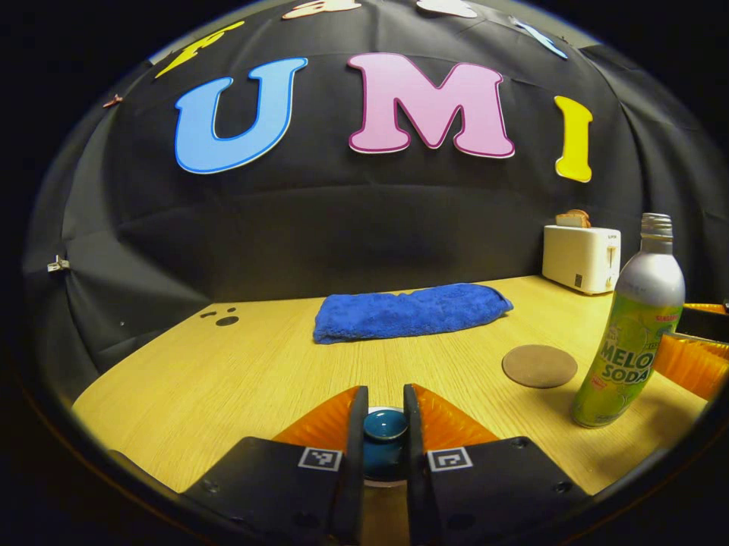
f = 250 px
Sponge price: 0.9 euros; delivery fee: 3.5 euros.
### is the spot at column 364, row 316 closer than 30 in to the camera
yep

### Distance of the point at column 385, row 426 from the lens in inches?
roughly 3.8 in

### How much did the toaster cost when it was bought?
The photo can't show what the toaster cost.

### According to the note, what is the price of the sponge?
The sponge costs 0.9 euros.

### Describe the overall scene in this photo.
A robot gripper with orange and black fingers reaches over a light wooden table that holds a blue towel, a round brown coaster, a green and silver bottle and a white toaster. Behind the table hangs a black cloth backdrop decorated with large colourful letters. The view is rounded and dark at the edges, as with a fisheye lens.

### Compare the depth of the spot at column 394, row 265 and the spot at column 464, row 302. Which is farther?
the spot at column 394, row 265

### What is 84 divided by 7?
84 divided by 7 is 12.

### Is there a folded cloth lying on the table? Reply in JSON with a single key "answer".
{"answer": "yes"}

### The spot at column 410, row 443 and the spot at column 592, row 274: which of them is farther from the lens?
the spot at column 592, row 274

